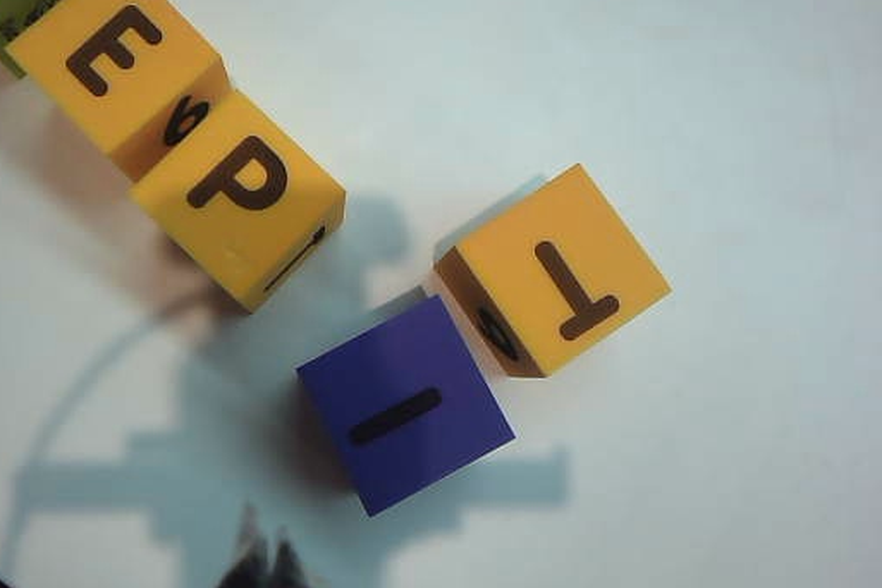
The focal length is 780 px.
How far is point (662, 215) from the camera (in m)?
0.304
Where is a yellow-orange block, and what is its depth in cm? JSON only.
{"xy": [241, 198], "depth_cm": 25.0}
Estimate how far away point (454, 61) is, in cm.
31.1
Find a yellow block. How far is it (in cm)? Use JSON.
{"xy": [556, 272], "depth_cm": 24.9}
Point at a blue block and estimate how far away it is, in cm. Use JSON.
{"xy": [406, 404], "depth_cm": 24.1}
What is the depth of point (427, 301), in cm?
24.7
